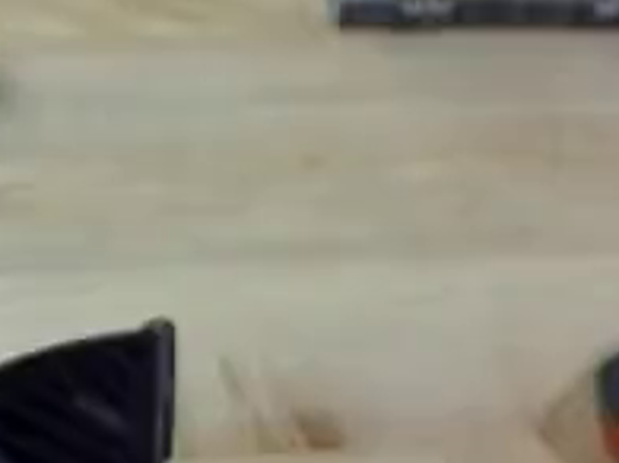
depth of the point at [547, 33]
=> 637 mm
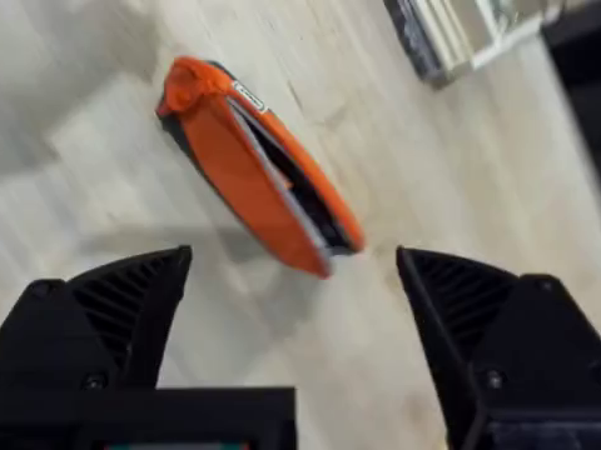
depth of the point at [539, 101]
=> 563 mm
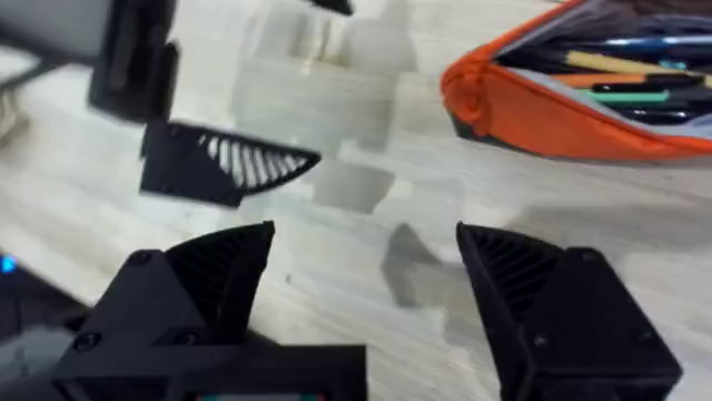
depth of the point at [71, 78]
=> 570 mm
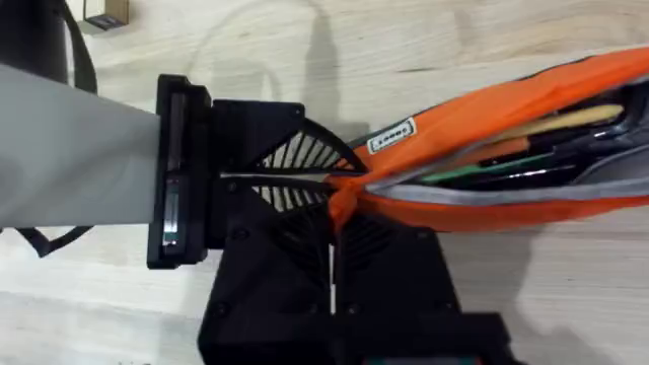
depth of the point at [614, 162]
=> 237 mm
